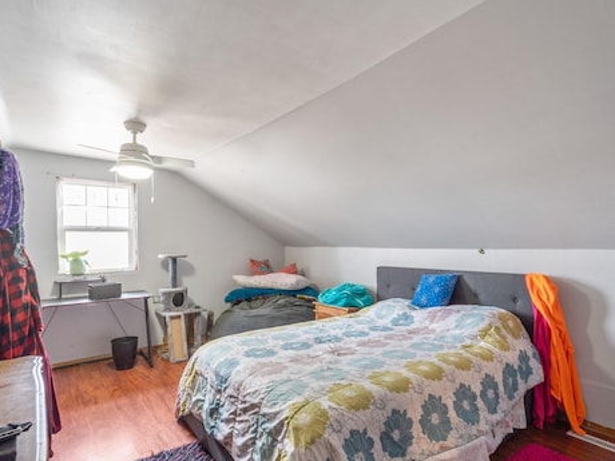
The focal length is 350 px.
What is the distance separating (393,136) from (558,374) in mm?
2057

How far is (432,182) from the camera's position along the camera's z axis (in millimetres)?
2685

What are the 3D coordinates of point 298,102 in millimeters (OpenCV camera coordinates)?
(-55, -862, 2446)

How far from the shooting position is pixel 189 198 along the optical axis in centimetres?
486

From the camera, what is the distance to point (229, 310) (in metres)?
4.52

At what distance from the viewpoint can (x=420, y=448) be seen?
1.61 meters

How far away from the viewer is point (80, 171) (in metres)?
4.15

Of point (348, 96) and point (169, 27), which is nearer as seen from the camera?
point (169, 27)

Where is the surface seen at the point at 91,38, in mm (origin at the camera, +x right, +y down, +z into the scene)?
(-1038, -923, 1787)

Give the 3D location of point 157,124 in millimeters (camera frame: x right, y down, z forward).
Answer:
(-1223, -853, 2977)

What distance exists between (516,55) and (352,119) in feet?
3.42

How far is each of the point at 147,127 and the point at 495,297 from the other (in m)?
3.23

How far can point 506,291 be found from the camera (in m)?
2.83

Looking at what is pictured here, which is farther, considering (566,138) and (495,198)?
(495,198)

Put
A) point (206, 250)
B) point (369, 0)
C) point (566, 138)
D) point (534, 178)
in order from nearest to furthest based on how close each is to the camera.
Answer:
point (369, 0), point (566, 138), point (534, 178), point (206, 250)

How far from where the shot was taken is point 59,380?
3.53m

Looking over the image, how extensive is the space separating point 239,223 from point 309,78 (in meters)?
3.45

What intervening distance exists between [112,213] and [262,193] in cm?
185

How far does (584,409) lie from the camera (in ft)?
8.04

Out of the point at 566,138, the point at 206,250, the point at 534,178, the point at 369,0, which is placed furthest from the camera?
the point at 206,250

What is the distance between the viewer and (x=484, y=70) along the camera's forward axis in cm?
174

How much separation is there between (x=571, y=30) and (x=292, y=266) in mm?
4304
